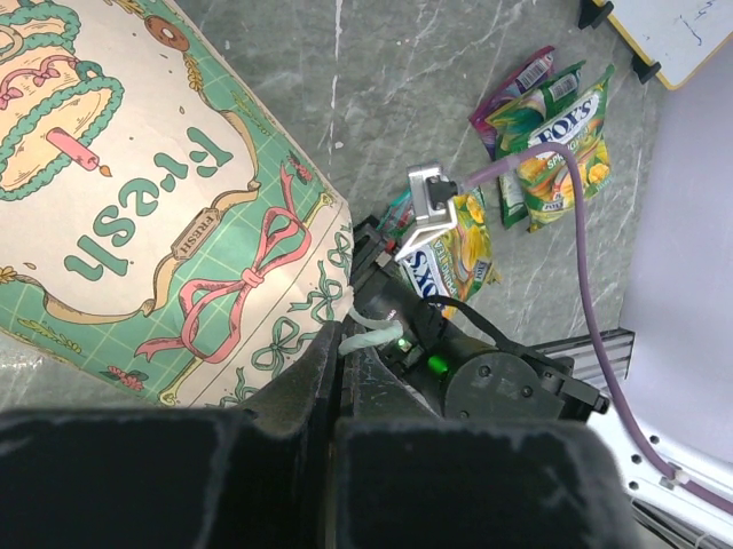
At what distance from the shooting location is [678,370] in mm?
771

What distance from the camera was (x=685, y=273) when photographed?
75.3 cm

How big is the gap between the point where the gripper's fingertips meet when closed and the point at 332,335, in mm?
26

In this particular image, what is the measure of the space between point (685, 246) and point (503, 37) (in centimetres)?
50.3

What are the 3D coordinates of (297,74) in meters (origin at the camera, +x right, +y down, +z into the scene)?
(-0.061, -0.182, 0.401)

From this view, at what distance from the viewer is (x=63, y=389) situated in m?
0.359

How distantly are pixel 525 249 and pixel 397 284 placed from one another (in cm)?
37.5

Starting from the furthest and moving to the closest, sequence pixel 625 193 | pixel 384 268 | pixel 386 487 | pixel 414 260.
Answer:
pixel 625 193, pixel 414 260, pixel 384 268, pixel 386 487

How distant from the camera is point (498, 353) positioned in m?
0.246

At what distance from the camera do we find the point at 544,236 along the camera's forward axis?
0.633m

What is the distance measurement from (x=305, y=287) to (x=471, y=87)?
0.404 meters

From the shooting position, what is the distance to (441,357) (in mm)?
275

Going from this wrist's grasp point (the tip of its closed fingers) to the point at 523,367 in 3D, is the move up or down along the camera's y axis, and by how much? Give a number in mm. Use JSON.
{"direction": "down", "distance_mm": 31}

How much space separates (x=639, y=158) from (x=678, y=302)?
25.9 centimetres

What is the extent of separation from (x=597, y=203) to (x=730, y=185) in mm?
216

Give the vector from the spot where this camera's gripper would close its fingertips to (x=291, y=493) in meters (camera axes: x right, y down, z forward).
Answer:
(-0.010, 0.008, -0.093)

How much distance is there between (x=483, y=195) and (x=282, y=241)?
1.344 ft

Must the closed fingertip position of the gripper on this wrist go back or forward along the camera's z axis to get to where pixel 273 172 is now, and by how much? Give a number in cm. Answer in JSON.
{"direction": "forward", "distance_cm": 5.1}

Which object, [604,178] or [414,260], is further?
[604,178]

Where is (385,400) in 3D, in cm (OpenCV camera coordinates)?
(0.4, 2.3, 8.2)

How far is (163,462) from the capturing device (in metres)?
0.031

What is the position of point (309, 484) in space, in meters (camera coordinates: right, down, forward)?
(-0.008, 0.030, 0.064)

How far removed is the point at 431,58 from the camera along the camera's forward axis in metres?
0.470

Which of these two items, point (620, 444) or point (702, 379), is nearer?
point (620, 444)

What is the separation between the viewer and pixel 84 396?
1.208 feet

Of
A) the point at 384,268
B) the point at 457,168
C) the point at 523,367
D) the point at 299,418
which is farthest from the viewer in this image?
the point at 457,168

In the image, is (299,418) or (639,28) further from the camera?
(639,28)
